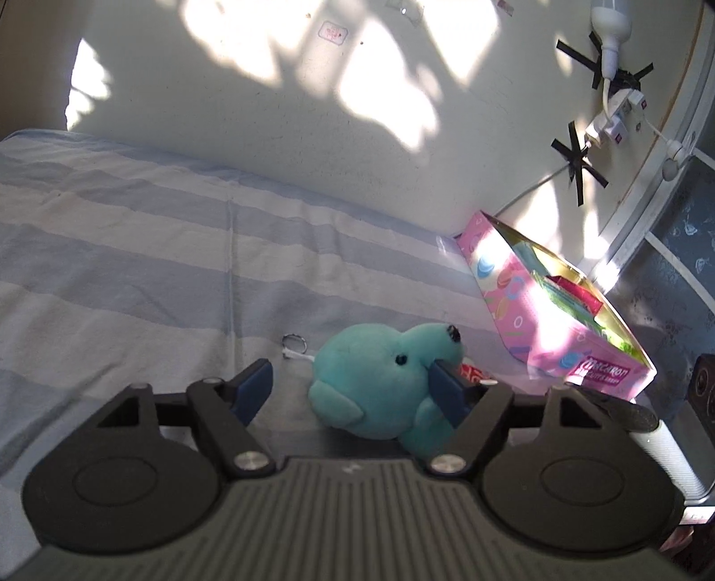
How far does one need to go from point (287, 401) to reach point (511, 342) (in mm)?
249

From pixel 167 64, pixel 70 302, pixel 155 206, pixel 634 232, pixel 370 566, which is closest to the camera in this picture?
pixel 370 566

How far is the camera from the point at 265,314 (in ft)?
0.712

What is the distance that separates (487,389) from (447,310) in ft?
0.798

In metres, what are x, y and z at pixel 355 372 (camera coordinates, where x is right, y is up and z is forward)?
(0.002, -0.037, 0.143)

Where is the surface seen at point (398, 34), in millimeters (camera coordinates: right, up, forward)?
(59, 314, 320)

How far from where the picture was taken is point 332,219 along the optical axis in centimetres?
38.5

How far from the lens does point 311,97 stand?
0.361 m

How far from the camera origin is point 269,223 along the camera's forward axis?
0.315 metres

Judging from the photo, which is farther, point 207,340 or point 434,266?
point 434,266

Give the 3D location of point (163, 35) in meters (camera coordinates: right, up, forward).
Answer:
(-0.216, 0.293, 0.255)

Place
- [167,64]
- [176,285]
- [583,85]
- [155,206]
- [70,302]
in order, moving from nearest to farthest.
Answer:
[70,302] → [176,285] → [155,206] → [167,64] → [583,85]

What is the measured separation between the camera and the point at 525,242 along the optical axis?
19.93 inches

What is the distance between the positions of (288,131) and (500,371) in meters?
0.368

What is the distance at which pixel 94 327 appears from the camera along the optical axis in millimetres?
145

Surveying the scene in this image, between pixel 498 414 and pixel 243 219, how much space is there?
28.1 centimetres

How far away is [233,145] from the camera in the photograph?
0.378 meters

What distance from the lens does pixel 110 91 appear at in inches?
10.86

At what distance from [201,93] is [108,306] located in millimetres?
296

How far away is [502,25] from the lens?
1.044ft

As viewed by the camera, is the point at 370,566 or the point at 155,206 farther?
the point at 155,206

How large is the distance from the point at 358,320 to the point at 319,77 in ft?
0.973

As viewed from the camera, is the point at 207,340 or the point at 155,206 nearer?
the point at 207,340
